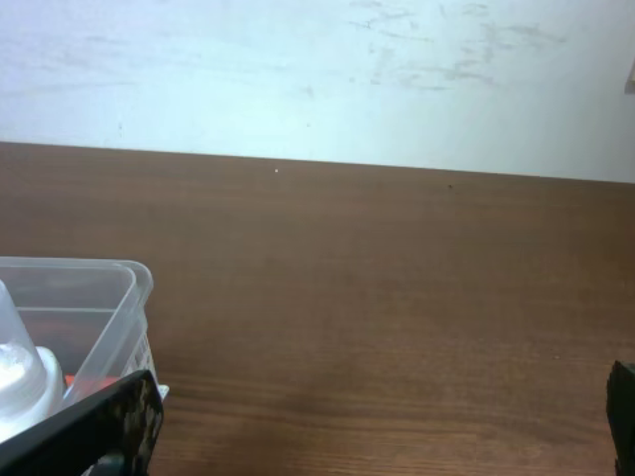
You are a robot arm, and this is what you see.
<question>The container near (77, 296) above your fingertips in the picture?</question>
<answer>Yes.</answer>
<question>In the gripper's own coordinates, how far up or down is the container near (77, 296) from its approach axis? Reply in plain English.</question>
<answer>The up/down move of the end effector in its own frame that lines it up with the container near (77, 296) is 63 millimetres down.</answer>
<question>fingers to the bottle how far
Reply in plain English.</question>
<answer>Measured from the fingertips, the bottle is 143 millimetres away.</answer>
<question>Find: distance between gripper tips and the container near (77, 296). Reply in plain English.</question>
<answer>The container near (77, 296) sits 226 millimetres from the gripper's fingertips.</answer>
